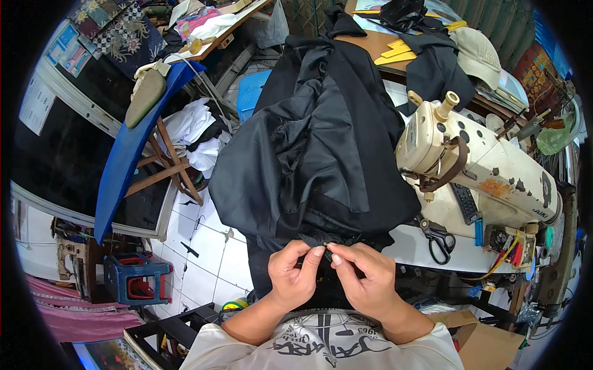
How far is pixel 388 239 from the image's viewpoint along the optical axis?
330 millimetres

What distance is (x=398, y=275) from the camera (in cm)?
83.8

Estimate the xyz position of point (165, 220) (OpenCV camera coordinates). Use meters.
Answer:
(-1.138, 0.292, 1.262)

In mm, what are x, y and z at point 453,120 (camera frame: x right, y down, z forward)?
(180, -78, 163)

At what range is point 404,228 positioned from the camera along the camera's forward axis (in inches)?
13.71

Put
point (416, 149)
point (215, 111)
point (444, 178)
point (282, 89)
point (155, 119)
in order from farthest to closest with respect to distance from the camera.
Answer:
point (215, 111) → point (155, 119) → point (282, 89) → point (416, 149) → point (444, 178)

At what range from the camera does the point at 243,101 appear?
84.1 cm

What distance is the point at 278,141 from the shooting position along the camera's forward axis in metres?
0.31

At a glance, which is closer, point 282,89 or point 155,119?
point 282,89

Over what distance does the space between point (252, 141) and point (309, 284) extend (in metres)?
0.22

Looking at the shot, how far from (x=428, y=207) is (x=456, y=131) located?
0.23 metres

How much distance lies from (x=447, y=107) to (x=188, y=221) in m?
1.56

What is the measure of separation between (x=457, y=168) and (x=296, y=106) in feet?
1.07

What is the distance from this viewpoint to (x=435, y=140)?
164 mm

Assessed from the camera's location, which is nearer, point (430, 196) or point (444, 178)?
point (444, 178)

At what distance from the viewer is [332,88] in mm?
347

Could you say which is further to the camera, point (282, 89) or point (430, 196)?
point (282, 89)

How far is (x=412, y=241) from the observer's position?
1.110 ft

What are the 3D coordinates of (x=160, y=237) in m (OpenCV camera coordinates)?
(-1.173, 0.427, 1.206)

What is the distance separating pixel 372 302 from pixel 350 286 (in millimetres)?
37

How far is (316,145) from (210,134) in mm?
908

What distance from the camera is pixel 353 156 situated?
31.3 cm

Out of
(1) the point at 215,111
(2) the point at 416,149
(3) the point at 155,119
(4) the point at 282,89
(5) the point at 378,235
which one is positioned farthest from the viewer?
(1) the point at 215,111
